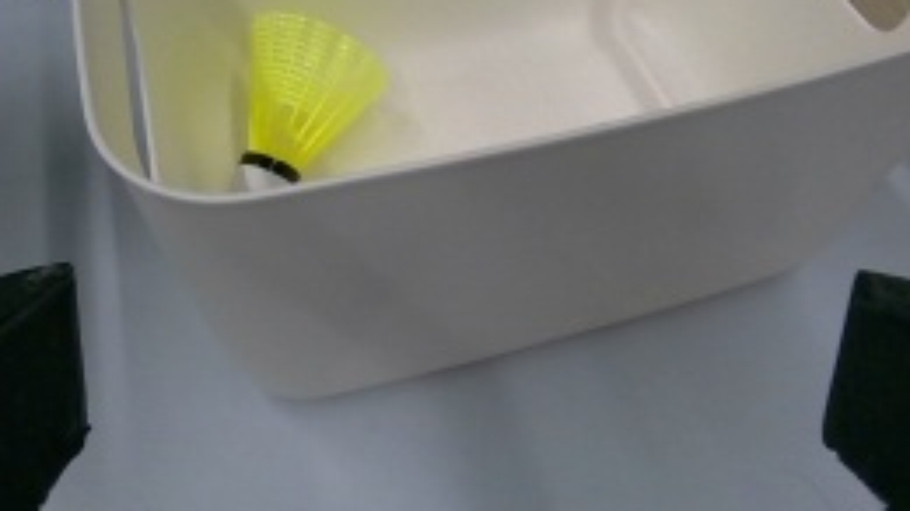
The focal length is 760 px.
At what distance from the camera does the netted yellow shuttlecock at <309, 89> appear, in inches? about 12 inches
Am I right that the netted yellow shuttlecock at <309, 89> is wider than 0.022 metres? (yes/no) yes
